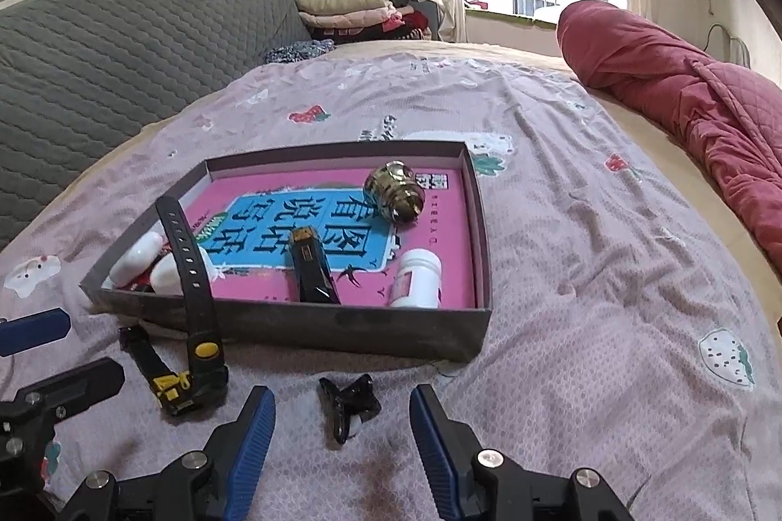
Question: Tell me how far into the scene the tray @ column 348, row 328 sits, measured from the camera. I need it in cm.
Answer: 17

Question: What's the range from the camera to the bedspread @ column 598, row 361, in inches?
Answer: 6

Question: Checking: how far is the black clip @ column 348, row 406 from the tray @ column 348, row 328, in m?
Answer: 0.04

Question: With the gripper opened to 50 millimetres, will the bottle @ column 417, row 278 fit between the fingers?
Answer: Yes

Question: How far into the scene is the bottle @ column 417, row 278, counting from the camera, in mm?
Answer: 172

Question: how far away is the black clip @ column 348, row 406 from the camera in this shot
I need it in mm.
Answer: 161

